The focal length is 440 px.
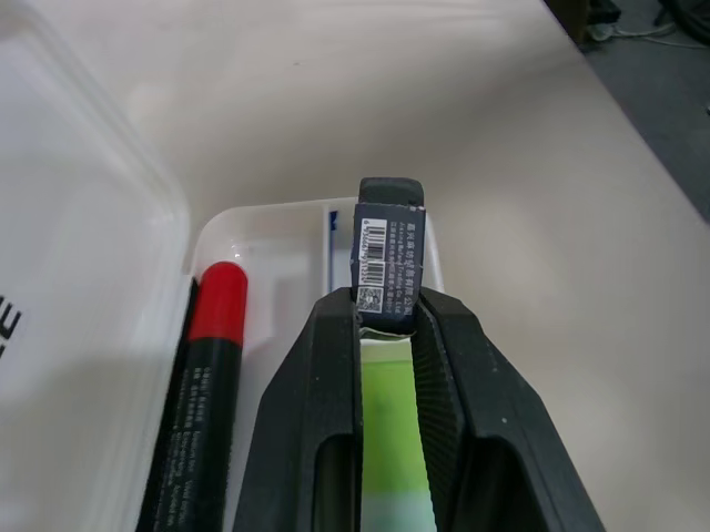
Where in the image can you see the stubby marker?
(391,442)

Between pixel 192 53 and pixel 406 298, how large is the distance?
22.4cm

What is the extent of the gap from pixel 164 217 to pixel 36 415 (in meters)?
0.074

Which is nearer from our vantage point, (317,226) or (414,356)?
(414,356)

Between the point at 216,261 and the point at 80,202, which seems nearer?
the point at 80,202

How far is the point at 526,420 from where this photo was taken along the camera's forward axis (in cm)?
6.2

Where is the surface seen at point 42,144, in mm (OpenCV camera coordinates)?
(-77, -31, 107)

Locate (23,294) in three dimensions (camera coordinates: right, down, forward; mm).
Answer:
(-74, 6, 96)

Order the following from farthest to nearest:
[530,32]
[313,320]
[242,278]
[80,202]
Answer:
1. [530,32]
2. [242,278]
3. [80,202]
4. [313,320]

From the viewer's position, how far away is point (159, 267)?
142 millimetres

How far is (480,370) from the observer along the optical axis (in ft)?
0.223

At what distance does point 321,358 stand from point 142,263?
0.092 metres

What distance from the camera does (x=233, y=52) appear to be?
0.245 m

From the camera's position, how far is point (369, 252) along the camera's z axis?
9.9 centimetres

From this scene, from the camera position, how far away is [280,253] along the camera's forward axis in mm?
159

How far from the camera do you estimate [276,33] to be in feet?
0.832

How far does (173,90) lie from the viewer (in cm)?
22.8
